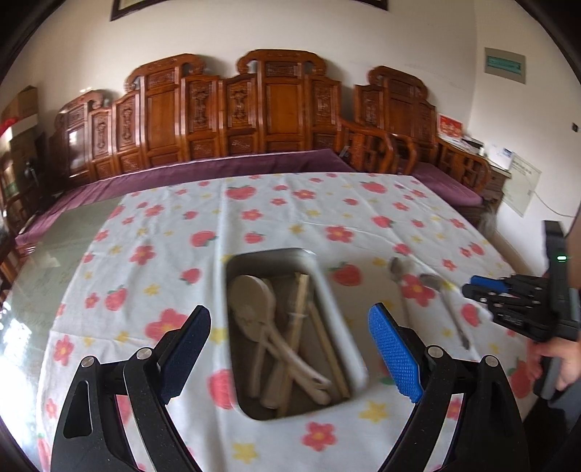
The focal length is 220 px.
camera depth of the surface at (412, 287) ... 12.9 in
the surface at (245, 223) depth ... 17.6 in
estimated depth of the surface at (236, 211) ... 19.0 in
closer one (the surface at (279, 202), the surface at (145, 172)) ... the surface at (279, 202)
the surface at (158, 222) distance from viewpoint ... 17.5 in
the surface at (196, 238) distance from the surface at (245, 223) ... 4.1 in
the surface at (196, 238) depth (from camera) ... 15.9 in
